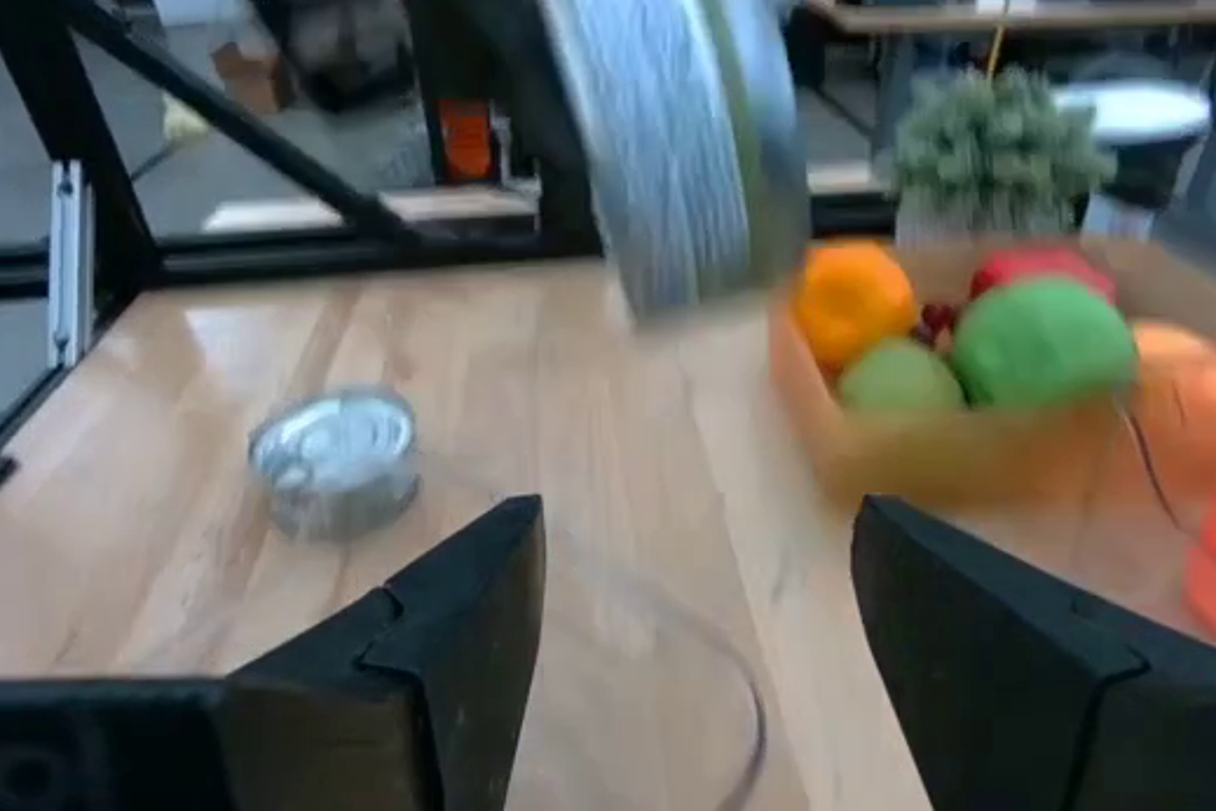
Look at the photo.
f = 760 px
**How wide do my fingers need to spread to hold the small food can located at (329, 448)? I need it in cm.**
7.3

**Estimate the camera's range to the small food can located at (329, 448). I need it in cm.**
38.6

